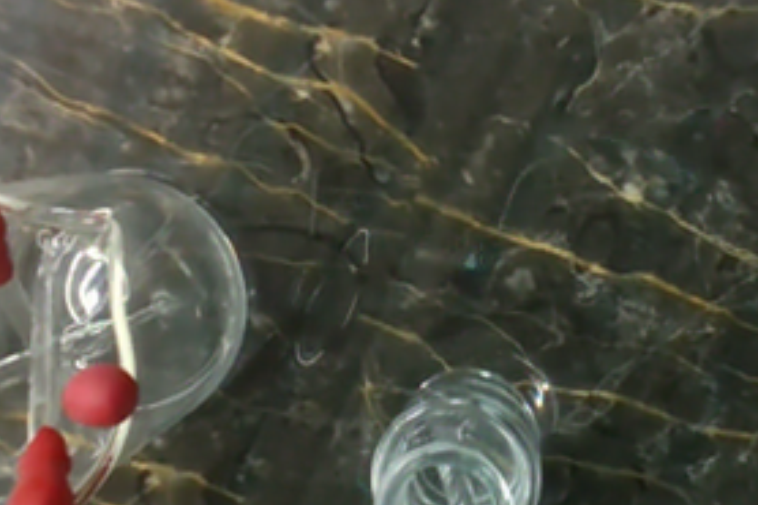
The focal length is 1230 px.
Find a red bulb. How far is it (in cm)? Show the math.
Position in the image: (102, 397)
Endpoints: (64, 395), (137, 395)
Apparent span = 137 - 64 = 73 px
Actual span: about 1.5 cm
Distance from the camera = focal length * actual span / apparent span = 1230 * 1.5 / 73 = 25.3 cm
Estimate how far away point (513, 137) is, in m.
0.37
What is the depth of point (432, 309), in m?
0.38
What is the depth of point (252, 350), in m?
0.38
